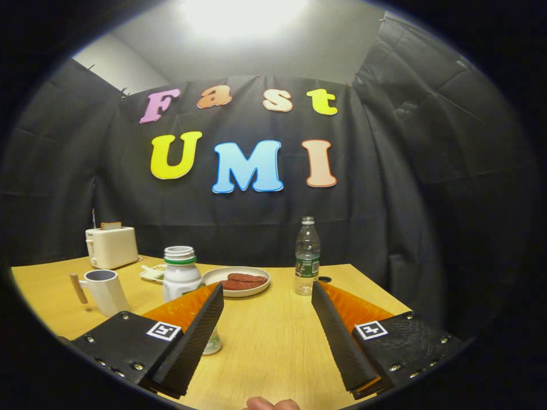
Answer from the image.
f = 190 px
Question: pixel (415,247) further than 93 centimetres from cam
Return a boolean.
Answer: false

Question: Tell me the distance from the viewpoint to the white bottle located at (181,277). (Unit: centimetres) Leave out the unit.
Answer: 17.7

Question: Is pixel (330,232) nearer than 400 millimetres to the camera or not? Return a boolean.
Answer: false

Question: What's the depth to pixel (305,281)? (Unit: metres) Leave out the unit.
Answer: 0.429

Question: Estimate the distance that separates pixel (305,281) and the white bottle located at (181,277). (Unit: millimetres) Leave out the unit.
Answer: 337

